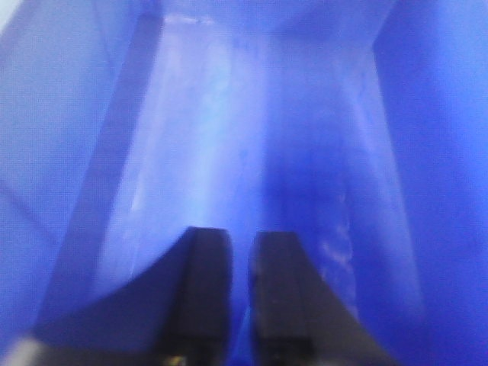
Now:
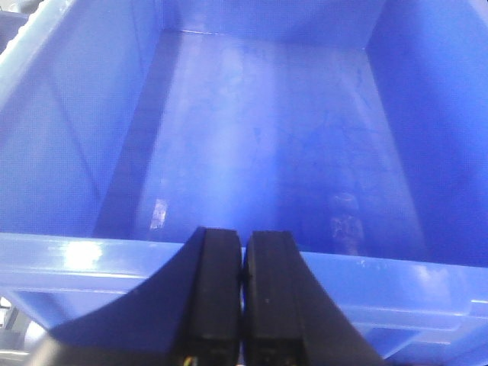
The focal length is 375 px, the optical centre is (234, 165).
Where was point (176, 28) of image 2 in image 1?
[156, 14]
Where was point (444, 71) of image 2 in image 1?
[464, 107]
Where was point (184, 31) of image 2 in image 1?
[164, 18]
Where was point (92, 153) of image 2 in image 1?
[42, 201]
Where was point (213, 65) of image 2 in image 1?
[197, 64]
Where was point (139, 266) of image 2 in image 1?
out of view
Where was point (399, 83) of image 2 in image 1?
[408, 101]
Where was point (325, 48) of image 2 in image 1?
[326, 44]
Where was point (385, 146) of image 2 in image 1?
[386, 175]
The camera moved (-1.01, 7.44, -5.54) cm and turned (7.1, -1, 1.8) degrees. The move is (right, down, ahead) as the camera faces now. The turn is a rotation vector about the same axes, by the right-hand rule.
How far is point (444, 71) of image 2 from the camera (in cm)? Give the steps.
Same point in image 1: (464, 107)
Lens distortion: small
Without the rotation = (464, 107) rotated by (-7.1, 1, -1.8) degrees = (469, 146)
Shift in y = 146 - 71 = 75 px
Pixels from centre = 146 - 165 = -19 px
Depth = (focal length × move down - pixels from centre × move ahead) / shift = (375 × 7.44 - (-19) × (-5.54)) / 75 = (2790 - 105.26) / 75 = 2684.74 / 75 = 35.8 cm
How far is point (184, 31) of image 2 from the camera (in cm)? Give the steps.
Same point in image 1: (164, 18)
Lens distortion: small
Without the rotation = (164, 18) rotated by (-7.1, 1, -1.8) degrees = (170, 72)
Shift in y = 72 - 31 = 41 px
Pixels from centre = 72 - 165 = -93 px
Depth = (focal length × move down - pixels from centre × move ahead) / shift = (375 × 7.44 - (-93) × (-5.54)) / 41 = (2790 - 515.22) / 41 = 2274.78 / 41 = 55.5 cm
